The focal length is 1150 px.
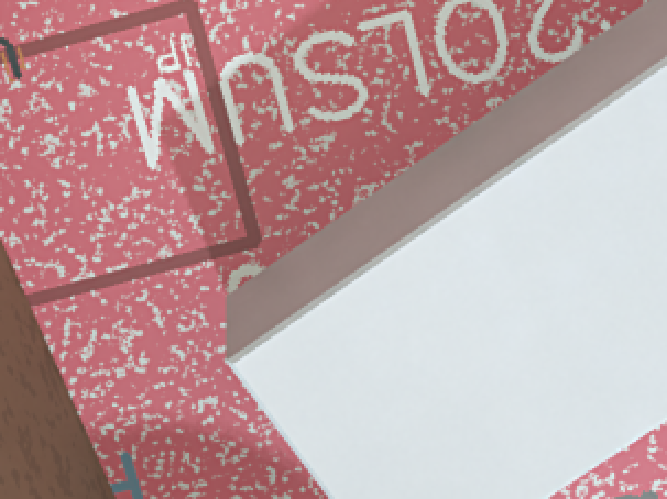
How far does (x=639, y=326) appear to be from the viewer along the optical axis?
16.8 cm

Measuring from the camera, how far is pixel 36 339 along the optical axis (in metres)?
0.192

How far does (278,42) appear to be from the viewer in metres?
0.190

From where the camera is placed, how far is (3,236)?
19.3 cm

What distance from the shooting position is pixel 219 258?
198 mm

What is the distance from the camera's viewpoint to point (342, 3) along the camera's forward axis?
0.622 feet

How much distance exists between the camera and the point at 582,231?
16.4cm
